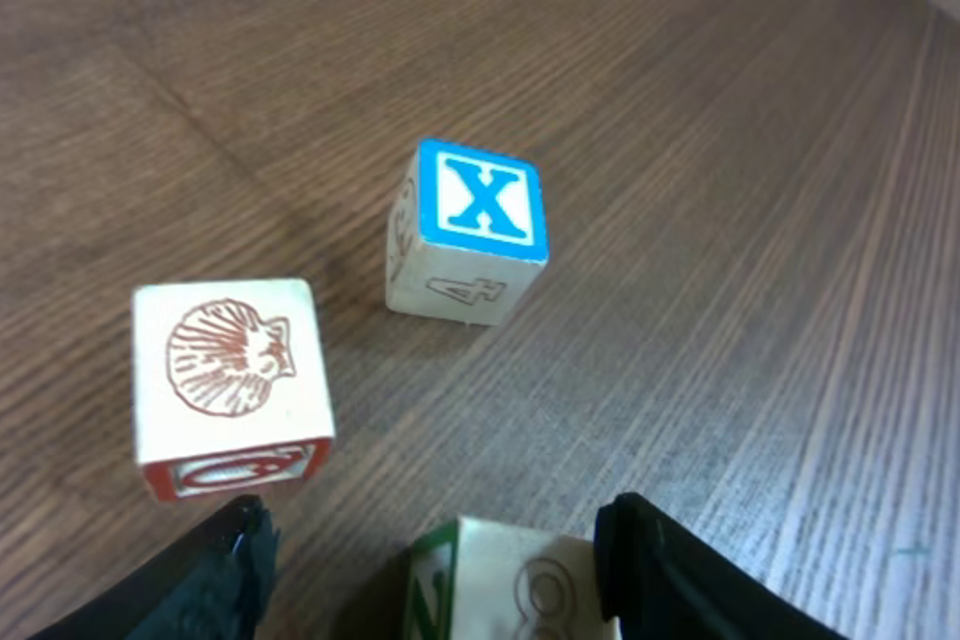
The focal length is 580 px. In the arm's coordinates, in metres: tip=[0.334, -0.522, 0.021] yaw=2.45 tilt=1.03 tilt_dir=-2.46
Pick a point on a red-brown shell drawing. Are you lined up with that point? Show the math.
Red-brown shell drawing: pixel (226, 347)
Spot straight below the gripper: (433, 529)
Error right in the image ≈ -0.037 m
Error up in the image ≈ 0.025 m
Image right, in the arm's axes = (cos(yaw), sin(yaw)) = (cos(2.45), sin(2.45)) = (-0.770, 0.638)
Image up, in the arm's axes = (-sin(yaw), cos(yaw)) = (-0.638, -0.770)
Move = error right × image right + error up × image up = -0.037 × (-0.770, 0.638) + 0.025 × (-0.638, -0.770) = (0.013, -0.043) m
New position = tip + move = (0.334, -0.522) + (0.013, -0.043) = (0.347, -0.565) m
Length of the move = √(0.013² + (-0.043)²) = 0.045 m
Lined up (within 0.02 m)? 0.045 ≥ 0.02, so no
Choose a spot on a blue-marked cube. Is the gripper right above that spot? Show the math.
Blue-marked cube: pixel (468, 248)
Spot straight below the gripper: (433, 529)
Error right in the image ≈ 0.005 m
Error up in the image ≈ 0.056 m
Image right, in the arm's axes = (cos(yaw), sin(yaw)) = (cos(2.45), sin(2.45)) = (-0.770, 0.638)
Image up, in the arm's axes = (-sin(yaw), cos(yaw)) = (-0.638, -0.770)
Move = error right × image right + error up × image up = 0.005 × (-0.770, 0.638) + 0.056 × (-0.638, -0.770) = (-0.040, -0.040) m
New position = tip + move = (0.334, -0.522) + (-0.040, -0.040) = (0.294, -0.562) m
Length of the move = √((-0.040)² + (-0.040)²) = 0.057 m
Lined up (within 0.02 m)? 0.057 ≥ 0.02, so no
